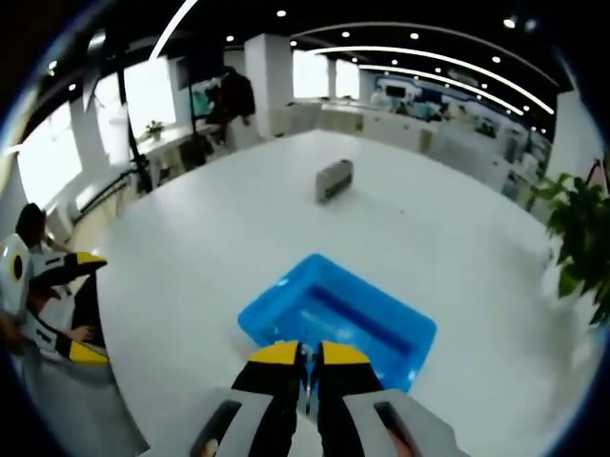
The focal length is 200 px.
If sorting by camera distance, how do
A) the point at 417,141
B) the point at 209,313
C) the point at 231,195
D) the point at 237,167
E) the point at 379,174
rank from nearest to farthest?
the point at 209,313, the point at 231,195, the point at 379,174, the point at 237,167, the point at 417,141

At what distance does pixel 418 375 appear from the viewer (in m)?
0.170

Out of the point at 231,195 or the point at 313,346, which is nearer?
the point at 313,346

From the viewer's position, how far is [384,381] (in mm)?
170

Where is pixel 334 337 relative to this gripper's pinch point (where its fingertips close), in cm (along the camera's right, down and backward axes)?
(2.6, 4.7, -8.9)

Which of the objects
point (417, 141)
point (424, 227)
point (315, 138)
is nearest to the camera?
point (424, 227)

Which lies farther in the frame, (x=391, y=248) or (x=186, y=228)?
(x=186, y=228)

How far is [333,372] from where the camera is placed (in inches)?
2.85

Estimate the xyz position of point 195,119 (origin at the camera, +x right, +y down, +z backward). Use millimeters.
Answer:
(-955, -1061, -1291)

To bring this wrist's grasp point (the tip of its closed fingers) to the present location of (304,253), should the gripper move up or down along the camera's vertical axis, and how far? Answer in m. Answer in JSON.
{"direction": "up", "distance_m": 0.046}

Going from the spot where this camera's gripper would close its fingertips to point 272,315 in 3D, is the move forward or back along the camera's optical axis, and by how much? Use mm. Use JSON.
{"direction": "forward", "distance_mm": 95}

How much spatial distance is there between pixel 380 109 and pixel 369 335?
18.894ft

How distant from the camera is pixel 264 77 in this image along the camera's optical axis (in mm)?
2778

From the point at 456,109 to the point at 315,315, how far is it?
18.509ft

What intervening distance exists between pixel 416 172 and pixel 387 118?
6.799 ft

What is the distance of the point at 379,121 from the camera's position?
83.57 inches

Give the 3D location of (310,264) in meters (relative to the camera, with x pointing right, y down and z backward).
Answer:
(0.003, 0.024, -0.237)

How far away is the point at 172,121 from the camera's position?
2.739 meters

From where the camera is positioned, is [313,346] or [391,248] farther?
[391,248]

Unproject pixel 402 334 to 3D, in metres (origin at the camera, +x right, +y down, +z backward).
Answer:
(0.109, 0.105, -0.197)

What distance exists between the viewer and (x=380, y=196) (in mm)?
452

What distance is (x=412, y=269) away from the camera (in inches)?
11.30

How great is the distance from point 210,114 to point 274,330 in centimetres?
181.7

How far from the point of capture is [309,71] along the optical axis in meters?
3.838

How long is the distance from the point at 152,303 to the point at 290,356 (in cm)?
28.4

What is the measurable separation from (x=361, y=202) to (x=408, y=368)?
350 mm

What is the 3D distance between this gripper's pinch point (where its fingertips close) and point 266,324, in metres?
0.111
